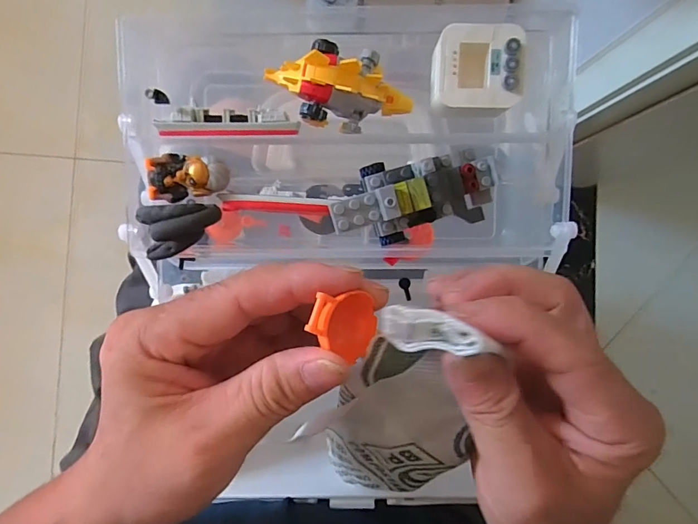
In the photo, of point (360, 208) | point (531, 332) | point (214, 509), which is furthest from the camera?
point (214, 509)

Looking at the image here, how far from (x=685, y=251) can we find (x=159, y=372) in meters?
1.22

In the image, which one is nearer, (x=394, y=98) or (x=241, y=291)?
(x=241, y=291)

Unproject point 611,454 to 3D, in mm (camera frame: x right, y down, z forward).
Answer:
(103, 75, 170)

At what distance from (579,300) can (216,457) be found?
167 mm

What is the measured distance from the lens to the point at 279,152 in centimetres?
33.4

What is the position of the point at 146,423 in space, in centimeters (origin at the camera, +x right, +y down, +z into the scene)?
(-8.0, 6.3, 17.0)

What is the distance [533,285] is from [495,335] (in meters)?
0.04

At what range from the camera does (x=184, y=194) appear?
23.6cm

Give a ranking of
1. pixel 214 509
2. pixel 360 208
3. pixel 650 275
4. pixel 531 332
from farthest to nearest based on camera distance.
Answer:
1. pixel 650 275
2. pixel 214 509
3. pixel 360 208
4. pixel 531 332

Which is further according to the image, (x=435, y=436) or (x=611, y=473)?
(x=435, y=436)

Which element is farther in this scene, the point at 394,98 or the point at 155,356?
the point at 394,98

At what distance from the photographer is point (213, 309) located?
17.3 cm

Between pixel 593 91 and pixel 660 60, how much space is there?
3.58 inches

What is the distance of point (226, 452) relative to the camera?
167mm

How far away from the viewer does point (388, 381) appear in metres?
0.20

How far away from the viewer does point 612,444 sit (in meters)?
0.17

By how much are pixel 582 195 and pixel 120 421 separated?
3.215ft

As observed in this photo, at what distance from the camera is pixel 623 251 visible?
1160 millimetres

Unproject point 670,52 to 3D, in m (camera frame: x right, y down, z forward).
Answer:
(0.336, -0.218, 0.452)

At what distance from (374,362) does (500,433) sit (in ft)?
0.19

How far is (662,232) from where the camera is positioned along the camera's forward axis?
1083 mm

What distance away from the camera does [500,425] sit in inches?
6.77
